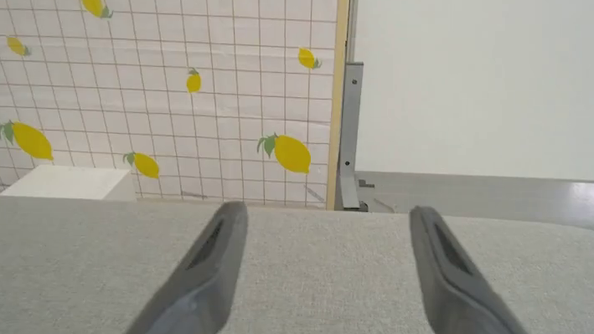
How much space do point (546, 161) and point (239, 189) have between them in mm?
789

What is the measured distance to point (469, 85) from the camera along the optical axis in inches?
38.53

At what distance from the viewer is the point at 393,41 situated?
0.951 metres

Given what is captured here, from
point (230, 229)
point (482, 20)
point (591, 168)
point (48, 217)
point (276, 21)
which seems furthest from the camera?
point (591, 168)

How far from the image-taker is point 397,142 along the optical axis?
105.9 centimetres

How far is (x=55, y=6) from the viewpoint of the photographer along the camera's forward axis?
0.814 meters

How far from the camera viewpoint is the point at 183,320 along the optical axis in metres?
0.075

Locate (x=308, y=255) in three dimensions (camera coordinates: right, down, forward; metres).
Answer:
(0.011, 0.076, 0.350)

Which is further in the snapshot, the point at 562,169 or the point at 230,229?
the point at 562,169

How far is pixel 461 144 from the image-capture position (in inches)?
41.17

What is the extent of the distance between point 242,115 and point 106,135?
0.311 meters

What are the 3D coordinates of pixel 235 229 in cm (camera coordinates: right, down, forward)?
(-1.5, 1.5, 9.9)

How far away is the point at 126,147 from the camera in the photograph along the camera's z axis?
36.98 inches

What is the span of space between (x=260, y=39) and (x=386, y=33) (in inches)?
12.25

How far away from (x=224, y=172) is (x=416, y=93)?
49.6 cm

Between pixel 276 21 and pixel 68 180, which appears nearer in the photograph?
pixel 276 21

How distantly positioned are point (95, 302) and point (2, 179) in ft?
2.985

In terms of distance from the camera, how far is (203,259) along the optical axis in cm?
8.9

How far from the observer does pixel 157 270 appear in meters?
0.327

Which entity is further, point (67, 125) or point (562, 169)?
point (562, 169)

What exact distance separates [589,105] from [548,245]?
791 mm

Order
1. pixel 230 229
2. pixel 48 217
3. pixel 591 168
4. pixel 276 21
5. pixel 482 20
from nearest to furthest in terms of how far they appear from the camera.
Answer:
pixel 230 229, pixel 48 217, pixel 276 21, pixel 482 20, pixel 591 168

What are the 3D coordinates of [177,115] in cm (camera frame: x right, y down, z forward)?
(-25.3, -10.8, 89.5)
